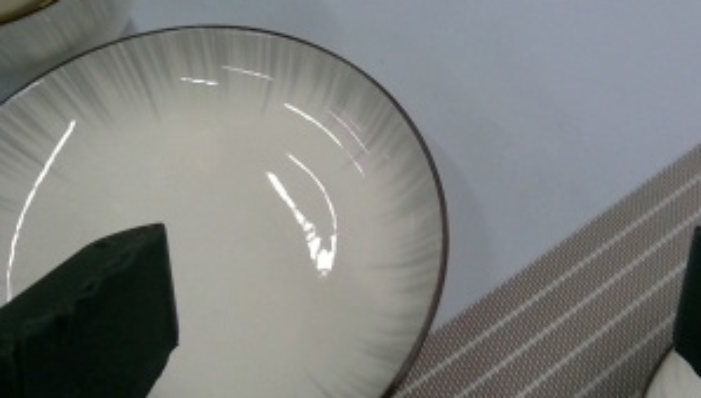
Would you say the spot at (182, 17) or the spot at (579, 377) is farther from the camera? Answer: spot at (182, 17)
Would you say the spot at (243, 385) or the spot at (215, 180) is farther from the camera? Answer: spot at (215, 180)
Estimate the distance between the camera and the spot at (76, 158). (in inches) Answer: 8.4
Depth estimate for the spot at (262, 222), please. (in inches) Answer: 8.2
